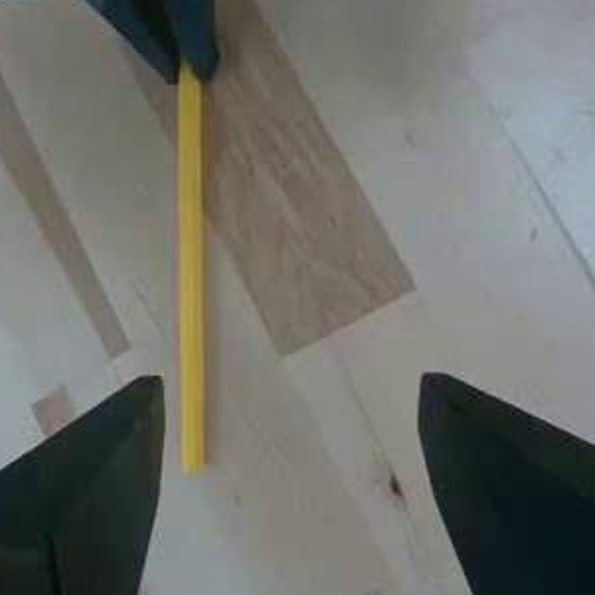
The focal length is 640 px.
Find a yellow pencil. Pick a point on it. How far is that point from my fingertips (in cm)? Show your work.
Where the fingertips would meet: at (292, 397), depth: about 10.9 cm
Yellow pencil: at (190, 85), depth: about 20.6 cm
Forward = object depth - fingertip depth = 20.6 - 10.9 = 9.7 cm
Right of the fingertips: about -2.3 cm
Down from the fingertips: about -8.4 cm
Distance = sqrt(forward^2 + right^2 + down^2) = sqrt(9.7^2 + (-2.3)^2 + (-8.4)^2) = 13.0 cm
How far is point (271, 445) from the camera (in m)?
0.200
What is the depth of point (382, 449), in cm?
19.1
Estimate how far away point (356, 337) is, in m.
0.193
